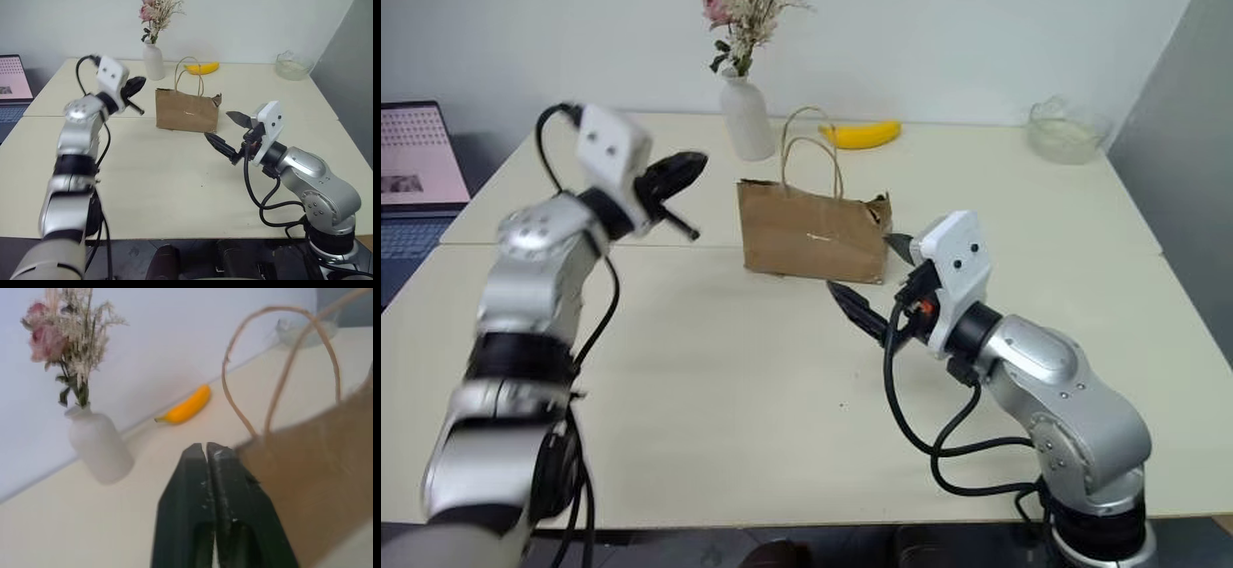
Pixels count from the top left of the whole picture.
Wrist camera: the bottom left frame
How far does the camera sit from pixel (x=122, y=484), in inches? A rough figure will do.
16 in
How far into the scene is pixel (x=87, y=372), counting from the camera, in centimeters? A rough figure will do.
33 cm
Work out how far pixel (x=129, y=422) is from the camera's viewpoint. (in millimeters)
577 mm
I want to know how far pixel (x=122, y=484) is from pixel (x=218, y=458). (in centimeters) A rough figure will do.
37 cm
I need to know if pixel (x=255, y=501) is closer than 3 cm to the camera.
no
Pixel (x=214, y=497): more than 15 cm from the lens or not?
no
